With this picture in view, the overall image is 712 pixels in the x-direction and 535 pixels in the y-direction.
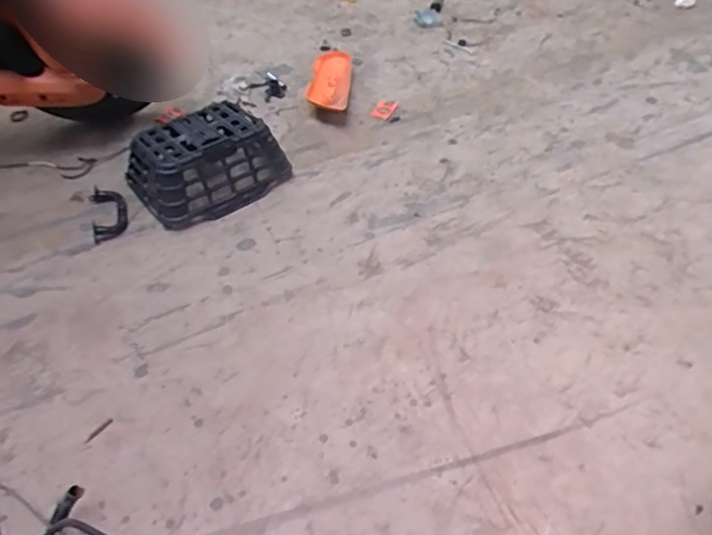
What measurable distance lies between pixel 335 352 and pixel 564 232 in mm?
540

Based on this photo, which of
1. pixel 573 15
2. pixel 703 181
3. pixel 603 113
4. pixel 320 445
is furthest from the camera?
pixel 573 15

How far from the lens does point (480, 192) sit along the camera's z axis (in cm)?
129.6

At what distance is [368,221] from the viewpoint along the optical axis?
1241 millimetres

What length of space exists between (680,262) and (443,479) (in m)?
0.658

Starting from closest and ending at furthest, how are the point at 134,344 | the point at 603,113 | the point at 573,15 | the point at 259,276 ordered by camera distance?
1. the point at 134,344
2. the point at 259,276
3. the point at 603,113
4. the point at 573,15

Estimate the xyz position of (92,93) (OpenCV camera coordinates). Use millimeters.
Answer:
(-550, -362, 1235)

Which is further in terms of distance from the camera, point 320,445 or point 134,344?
point 134,344

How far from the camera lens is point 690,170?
133.3cm

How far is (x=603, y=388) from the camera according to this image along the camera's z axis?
37.76 inches

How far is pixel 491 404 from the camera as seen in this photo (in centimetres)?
94.6

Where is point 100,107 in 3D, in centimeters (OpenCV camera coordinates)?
(-56.9, -35.7, 131.7)

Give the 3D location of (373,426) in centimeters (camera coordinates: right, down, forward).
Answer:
(2.7, 24.9, 92.5)

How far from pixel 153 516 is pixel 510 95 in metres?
1.278

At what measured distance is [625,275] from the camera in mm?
1124

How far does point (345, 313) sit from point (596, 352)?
0.439m

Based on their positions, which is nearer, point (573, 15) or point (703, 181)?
point (703, 181)

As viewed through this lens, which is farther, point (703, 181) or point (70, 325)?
point (703, 181)

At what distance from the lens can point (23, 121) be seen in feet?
4.487

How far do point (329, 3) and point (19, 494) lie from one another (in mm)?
1621

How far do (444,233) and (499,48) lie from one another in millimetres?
788

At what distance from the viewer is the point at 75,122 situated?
1.382 metres

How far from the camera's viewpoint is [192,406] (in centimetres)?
94.2
